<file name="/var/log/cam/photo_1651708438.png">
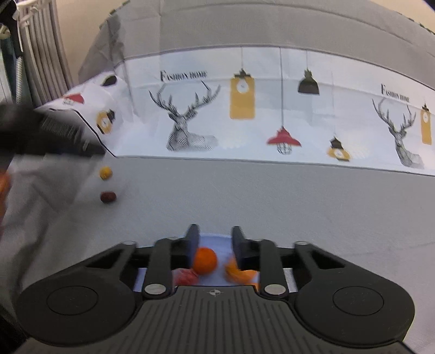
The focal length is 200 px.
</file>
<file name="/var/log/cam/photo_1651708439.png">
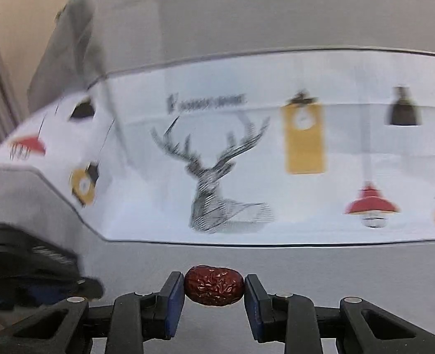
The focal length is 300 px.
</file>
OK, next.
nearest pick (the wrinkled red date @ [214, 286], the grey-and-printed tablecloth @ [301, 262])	the wrinkled red date
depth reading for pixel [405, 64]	16 in
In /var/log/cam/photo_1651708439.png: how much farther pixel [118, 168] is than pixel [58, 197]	6 in
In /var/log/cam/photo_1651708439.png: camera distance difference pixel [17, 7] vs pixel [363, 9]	12 in
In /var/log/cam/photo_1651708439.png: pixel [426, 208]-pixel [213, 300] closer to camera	pixel [213, 300]
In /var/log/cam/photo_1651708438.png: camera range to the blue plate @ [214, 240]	11 in
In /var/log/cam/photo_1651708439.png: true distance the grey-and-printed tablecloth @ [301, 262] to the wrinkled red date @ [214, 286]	11 in
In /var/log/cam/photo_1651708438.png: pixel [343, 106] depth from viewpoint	17 in
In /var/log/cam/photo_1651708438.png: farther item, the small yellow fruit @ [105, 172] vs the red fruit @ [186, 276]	the small yellow fruit
